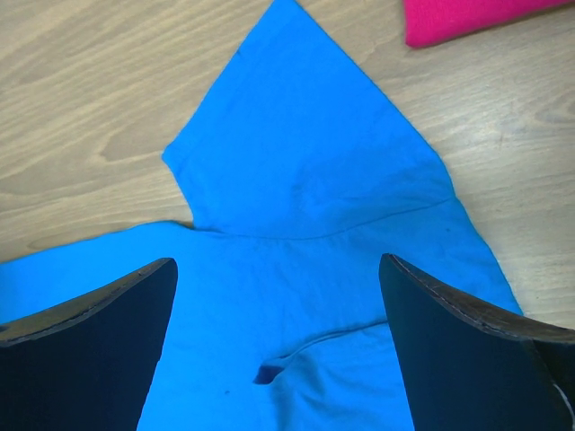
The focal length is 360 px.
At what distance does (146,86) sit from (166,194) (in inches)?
3.70

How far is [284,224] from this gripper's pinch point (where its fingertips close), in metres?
0.13

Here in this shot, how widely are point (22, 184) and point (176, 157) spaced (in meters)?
0.21

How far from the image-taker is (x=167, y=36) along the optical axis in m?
0.29

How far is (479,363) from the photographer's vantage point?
72mm

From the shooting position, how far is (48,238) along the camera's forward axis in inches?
15.02

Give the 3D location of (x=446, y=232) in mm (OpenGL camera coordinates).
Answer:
(106, -10, -240)

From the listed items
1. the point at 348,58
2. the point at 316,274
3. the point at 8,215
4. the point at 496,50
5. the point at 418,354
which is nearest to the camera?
the point at 418,354

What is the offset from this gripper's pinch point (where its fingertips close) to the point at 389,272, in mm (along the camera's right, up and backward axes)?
(44, -2, 12)

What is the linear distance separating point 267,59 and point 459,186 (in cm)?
16.4

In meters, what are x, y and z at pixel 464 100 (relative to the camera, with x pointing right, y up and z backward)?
(0.112, 0.075, -0.224)

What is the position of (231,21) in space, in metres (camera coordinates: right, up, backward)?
(-0.044, 0.149, -0.268)

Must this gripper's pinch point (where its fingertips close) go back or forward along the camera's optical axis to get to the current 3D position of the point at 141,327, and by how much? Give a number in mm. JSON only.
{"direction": "back", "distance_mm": 36}

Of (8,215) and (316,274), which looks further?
(8,215)

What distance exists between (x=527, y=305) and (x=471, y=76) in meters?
0.15

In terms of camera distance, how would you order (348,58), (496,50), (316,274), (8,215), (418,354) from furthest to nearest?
(8,215), (316,274), (348,58), (496,50), (418,354)

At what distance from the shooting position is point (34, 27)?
1.104 feet

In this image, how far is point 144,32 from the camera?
29.6cm

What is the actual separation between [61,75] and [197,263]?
22.3 cm

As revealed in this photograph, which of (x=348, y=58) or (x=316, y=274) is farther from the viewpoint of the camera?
(x=316, y=274)

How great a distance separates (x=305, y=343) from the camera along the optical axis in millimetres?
294

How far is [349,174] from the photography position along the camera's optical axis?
0.840ft

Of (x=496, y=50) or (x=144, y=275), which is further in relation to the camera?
(x=496, y=50)

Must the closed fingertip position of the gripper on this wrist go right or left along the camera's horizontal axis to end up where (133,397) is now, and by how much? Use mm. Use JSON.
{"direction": "left", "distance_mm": 43}

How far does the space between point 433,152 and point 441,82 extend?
0.146ft

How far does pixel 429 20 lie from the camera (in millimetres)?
208

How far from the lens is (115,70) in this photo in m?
0.31
